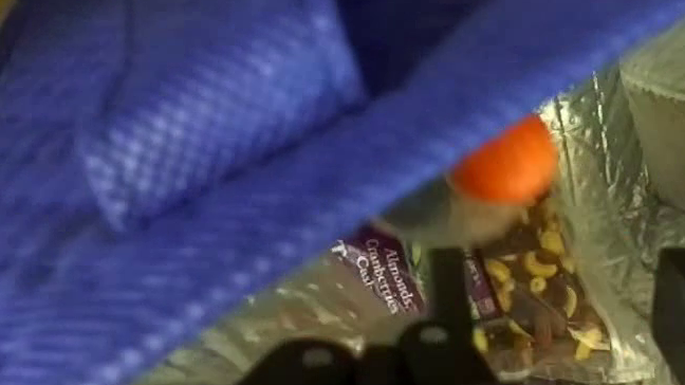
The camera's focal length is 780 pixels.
(1) Depth check: which is nearer the camera, the point at (280, 379) or the point at (595, 202)?
a: the point at (595, 202)
b: the point at (280, 379)
Solution: b
(2) Check which of the nut pack at pixel (553, 292) and the point at (281, 362) is farther from the camera.
a: the point at (281, 362)
b: the nut pack at pixel (553, 292)
Solution: b
(3) Depth-wise, the point at (358, 372) or the point at (579, 273): which comes first?
a: the point at (358, 372)
b: the point at (579, 273)
Solution: a
(4) For the log: distance between the nut pack at pixel (553, 292) and the point at (358, 372)?
a: 30.9 centimeters
b: 61.5 centimeters
Solution: a
(5) Tell me the distance from the viewpoint to the point at (630, 281).
a: 23.2 centimeters
b: 42.3 centimeters
Solution: b
